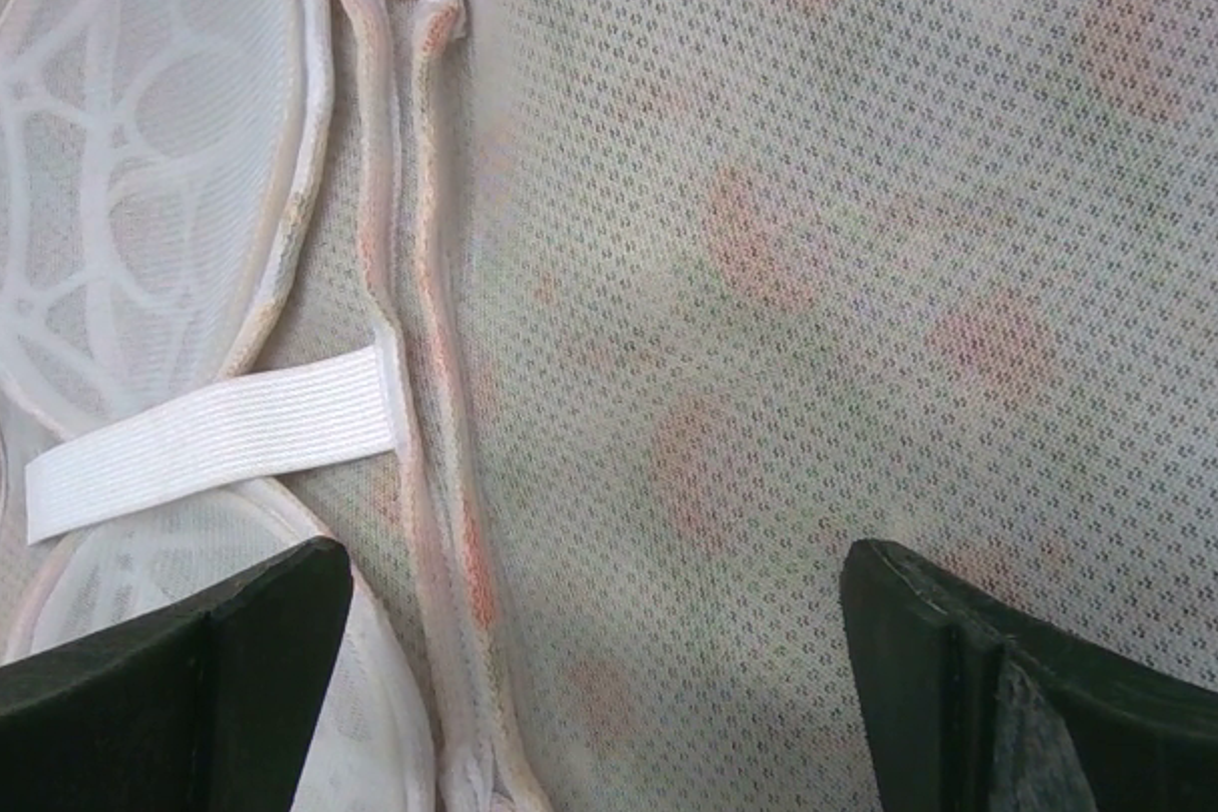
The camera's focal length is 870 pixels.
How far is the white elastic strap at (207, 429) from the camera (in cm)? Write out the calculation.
Physical size ≈ 2.2 cm
Opposite edges: (197, 390), (222, 485)
Size in pixels = √((222 - 197)² + (485 - 390)²) = 98 px
Depth = focal length × physical size / size in pixels = 870 × 2.2 / 98 = 19.5 cm
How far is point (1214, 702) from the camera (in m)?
0.077
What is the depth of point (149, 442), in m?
0.198
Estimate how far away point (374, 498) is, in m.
0.179
